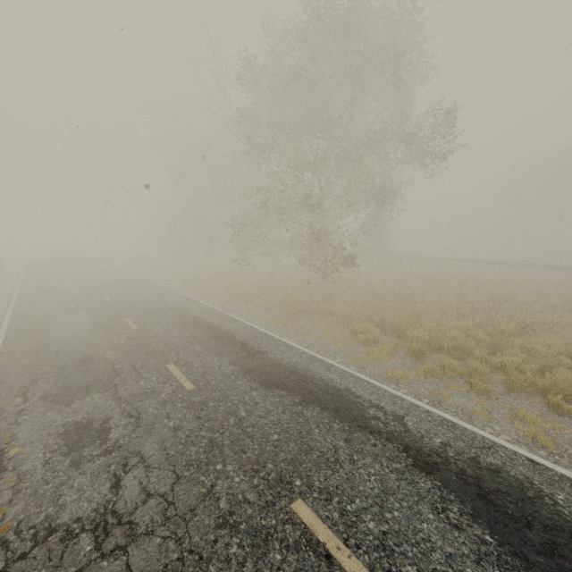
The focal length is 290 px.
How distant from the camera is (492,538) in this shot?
3338 millimetres

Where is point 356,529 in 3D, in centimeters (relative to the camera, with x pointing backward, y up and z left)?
(-341, -290, -84)

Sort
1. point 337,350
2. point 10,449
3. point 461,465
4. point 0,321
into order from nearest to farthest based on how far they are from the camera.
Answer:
1. point 461,465
2. point 10,449
3. point 337,350
4. point 0,321

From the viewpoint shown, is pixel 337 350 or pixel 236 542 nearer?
pixel 236 542

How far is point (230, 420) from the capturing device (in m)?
5.33

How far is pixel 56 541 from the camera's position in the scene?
3.32 metres

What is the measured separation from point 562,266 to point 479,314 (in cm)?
2104

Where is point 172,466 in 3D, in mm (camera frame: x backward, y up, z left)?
(-4316, -2718, 1706)

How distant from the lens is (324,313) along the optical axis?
1275cm

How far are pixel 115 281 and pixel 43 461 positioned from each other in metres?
16.5

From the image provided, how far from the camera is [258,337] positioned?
965 cm

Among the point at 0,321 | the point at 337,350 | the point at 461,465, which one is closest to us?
the point at 461,465

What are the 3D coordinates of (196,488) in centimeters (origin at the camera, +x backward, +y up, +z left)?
(-395, -279, 124)

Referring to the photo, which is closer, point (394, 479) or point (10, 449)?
point (394, 479)

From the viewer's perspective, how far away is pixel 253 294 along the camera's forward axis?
1570cm

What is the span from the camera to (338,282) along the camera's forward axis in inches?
711

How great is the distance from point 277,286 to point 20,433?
14.5 meters

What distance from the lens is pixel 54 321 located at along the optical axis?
36.2ft

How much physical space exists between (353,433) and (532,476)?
2610mm

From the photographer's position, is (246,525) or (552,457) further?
(552,457)

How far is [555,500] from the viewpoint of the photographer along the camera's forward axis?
3879mm

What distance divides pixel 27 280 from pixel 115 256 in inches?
746
